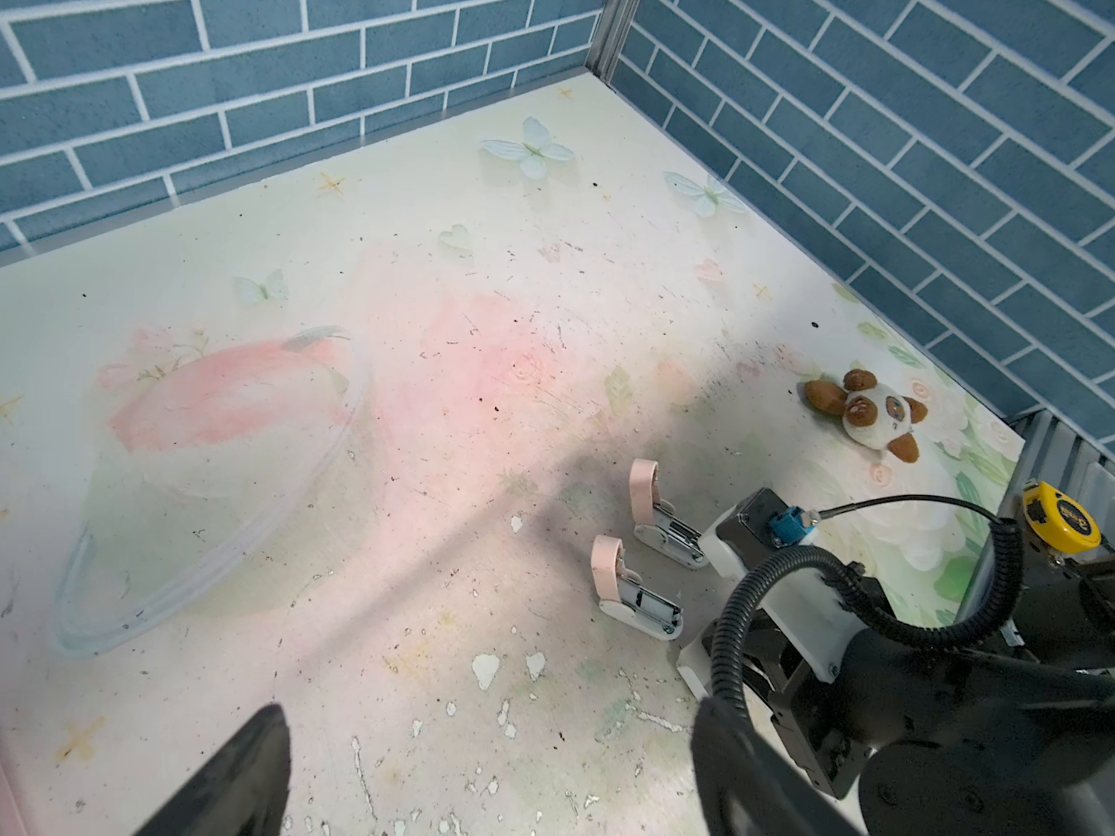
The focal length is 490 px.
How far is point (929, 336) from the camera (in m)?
0.633
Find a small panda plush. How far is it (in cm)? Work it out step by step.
Location: (878, 415)
Edges: (852, 437), (883, 385)
Span in the image = √((883 − 852)² + (437 − 385)²) = 61 px
True span ≈ 5.7 cm
Depth = focal length × true span / span in the image = 490 × 5.7 / 61 = 45.8 cm
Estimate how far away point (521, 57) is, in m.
0.659
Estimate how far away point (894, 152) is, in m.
0.566
